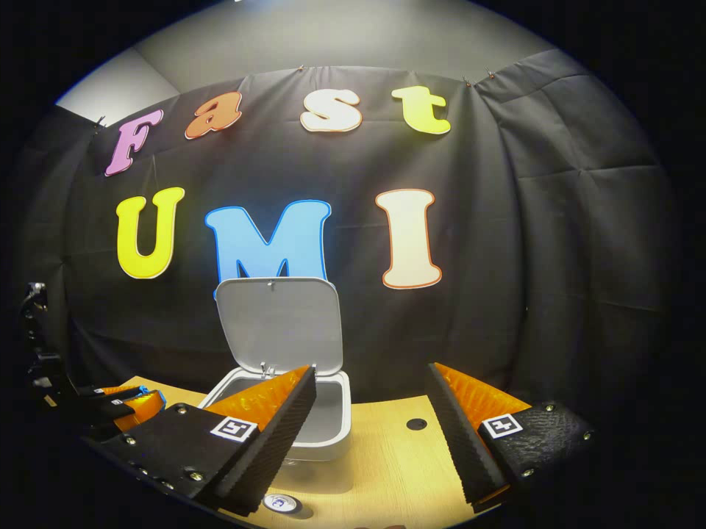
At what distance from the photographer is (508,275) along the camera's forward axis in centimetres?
60.7

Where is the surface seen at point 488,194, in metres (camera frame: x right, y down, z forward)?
(0.423, -0.257, 0.624)

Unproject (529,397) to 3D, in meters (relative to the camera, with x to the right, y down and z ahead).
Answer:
(0.571, 0.498, 0.485)

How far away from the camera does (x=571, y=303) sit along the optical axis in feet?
1.448

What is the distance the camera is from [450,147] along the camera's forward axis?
0.635 metres

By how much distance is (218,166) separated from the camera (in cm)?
56.1

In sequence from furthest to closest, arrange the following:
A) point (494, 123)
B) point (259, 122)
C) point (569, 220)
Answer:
point (494, 123)
point (259, 122)
point (569, 220)

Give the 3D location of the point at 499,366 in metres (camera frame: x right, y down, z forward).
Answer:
(0.480, 0.387, 0.599)

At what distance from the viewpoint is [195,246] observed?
0.560 meters

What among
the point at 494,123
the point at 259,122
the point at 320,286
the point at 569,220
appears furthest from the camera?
the point at 494,123

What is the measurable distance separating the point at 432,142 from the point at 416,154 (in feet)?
0.291

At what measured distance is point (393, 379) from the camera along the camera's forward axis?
617mm

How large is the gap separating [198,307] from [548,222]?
3.544 feet

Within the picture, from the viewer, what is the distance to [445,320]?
628 mm

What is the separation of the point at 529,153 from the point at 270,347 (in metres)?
0.971

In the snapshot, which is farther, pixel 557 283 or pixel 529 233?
pixel 529 233

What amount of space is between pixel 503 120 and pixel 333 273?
0.930 m

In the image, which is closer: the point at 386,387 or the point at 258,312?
the point at 258,312

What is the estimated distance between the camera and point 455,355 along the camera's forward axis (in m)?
0.626

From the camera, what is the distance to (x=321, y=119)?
59.6 cm

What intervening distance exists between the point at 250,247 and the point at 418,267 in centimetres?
45.2

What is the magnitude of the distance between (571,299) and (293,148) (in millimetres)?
941

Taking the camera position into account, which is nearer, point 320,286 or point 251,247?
point 320,286
